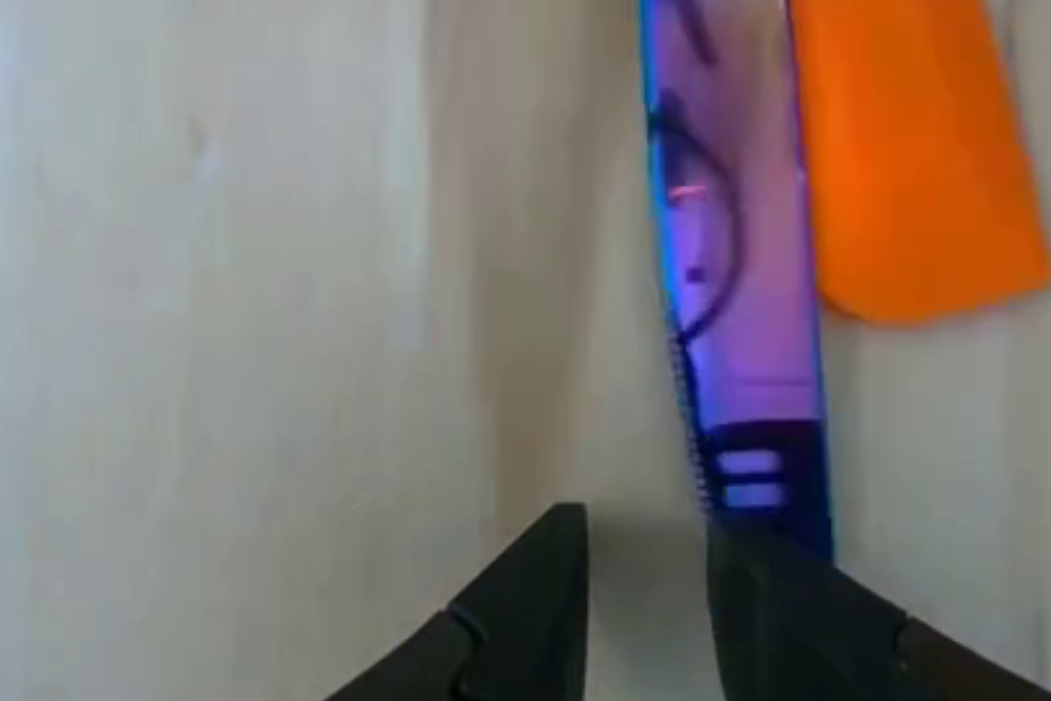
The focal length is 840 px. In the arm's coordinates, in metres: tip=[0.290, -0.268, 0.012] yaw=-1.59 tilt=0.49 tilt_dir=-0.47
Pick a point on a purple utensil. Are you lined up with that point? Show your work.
Purple utensil: at (731, 327)
Going straight down, the gripper lands at: (642, 555)
Offset right in the picture ≈ 0.008 m
Offset up in the picture ≈ 0.028 m
Picture right, in the arm's axes = (cos(yaw), sin(yaw)) = (cos(-1.59), sin(-1.59)) = (-0.019, -1.000)
Picture up, in the arm's axes = (-sin(yaw), cos(yaw)) = (1.000, -0.019)
Move = offset right · picture right + offset up · picture up = 0.008 · (-0.019, -1.000) + 0.028 · (1.000, -0.019) = (0.028, -0.009) m
Goal = tip + move = (0.290, -0.268) + (0.028, -0.009) = (0.318, -0.277) m
Length of the move = √(0.028² + (-0.009)²) = 0.029 m
Lined up (within 0.02 m)? 0.029 ≥ 0.02, so no
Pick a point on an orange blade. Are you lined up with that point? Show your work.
Orange blade: at (912, 148)
Going straight down, the gripper lands at: (642, 555)
Offset right in the picture ≈ 0.033 m
Offset up in the picture ≈ 0.053 m
Picture right, in the arm's axes = (cos(yaw), sin(yaw)) = (cos(-1.59), sin(-1.59)) = (-0.019, -1.000)
Picture up, in the arm's axes = (-sin(yaw), cos(yaw)) = (1.000, -0.019)
Move = offset right · picture right + offset up · picture up = 0.033 · (-0.019, -1.000) + 0.053 · (1.000, -0.019) = (0.052, -0.034) m
Goal = tip + move = (0.290, -0.268) + (0.052, -0.034) = (0.342, -0.302) m
Length of the move = √(0.052² + (-0.034)²) = 0.062 m
Lined up (within 0.02 m)? 0.062 ≥ 0.02, so no
